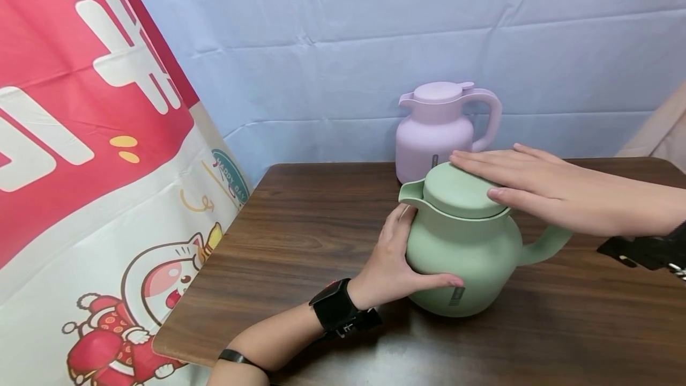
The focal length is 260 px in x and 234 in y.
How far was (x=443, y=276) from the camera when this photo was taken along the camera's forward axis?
29.4 cm

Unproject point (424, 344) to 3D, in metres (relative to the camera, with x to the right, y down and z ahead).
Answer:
(0.133, 0.257, 0.389)

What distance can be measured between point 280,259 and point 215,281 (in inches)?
5.78

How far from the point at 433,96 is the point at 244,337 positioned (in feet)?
1.798

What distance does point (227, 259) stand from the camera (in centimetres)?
59.3

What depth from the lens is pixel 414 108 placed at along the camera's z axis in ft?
1.675

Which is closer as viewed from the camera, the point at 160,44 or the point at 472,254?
the point at 472,254

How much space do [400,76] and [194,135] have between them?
0.475m

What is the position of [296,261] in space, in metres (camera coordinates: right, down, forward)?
(-0.086, 0.164, 0.547)

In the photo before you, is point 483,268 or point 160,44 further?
point 160,44

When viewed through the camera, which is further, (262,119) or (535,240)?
(262,119)

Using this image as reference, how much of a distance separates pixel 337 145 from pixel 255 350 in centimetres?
57.6

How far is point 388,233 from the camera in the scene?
0.349 metres

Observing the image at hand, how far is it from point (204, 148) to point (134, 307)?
38.5 cm

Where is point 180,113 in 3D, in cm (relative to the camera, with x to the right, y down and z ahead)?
(-32.2, -18.2, 52.8)

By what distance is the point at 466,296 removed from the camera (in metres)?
0.323

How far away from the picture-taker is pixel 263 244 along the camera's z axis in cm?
60.3

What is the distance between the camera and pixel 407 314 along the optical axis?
0.432 metres

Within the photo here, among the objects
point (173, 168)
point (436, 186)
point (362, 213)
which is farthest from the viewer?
point (362, 213)

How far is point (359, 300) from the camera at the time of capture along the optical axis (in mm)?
322

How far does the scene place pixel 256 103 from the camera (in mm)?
693

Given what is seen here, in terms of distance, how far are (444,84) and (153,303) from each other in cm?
74.3

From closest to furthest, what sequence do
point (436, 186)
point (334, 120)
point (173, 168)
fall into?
point (436, 186) → point (173, 168) → point (334, 120)
